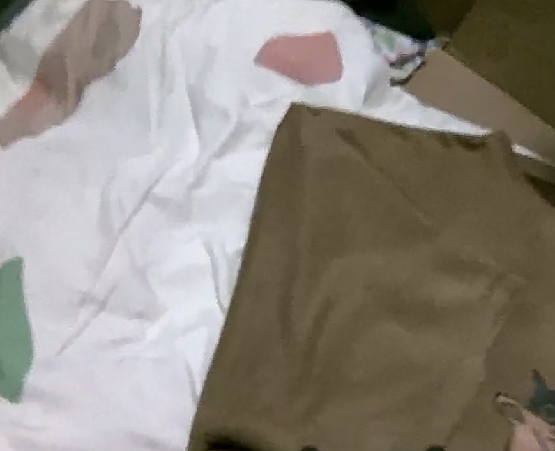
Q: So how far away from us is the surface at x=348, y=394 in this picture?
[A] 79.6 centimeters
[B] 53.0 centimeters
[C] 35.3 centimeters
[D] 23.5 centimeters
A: D
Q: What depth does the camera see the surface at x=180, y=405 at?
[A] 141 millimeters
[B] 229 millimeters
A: B
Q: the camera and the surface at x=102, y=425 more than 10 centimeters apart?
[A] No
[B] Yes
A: B
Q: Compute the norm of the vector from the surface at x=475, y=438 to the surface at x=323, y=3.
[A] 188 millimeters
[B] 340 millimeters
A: B
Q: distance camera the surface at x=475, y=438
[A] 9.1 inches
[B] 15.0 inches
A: A
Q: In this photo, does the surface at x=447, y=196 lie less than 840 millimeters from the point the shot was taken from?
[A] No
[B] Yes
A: B
